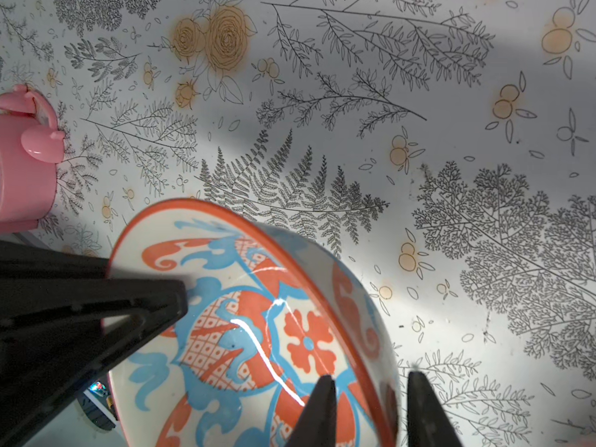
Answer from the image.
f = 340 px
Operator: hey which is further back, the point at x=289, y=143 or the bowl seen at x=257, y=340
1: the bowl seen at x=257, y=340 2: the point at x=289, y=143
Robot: 2
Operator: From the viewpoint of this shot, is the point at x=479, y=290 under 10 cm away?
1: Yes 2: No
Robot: 2
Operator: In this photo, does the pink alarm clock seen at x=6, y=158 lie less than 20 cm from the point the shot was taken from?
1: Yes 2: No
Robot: 2
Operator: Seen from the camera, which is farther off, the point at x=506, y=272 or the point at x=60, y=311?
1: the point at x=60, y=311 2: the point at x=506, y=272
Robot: 2
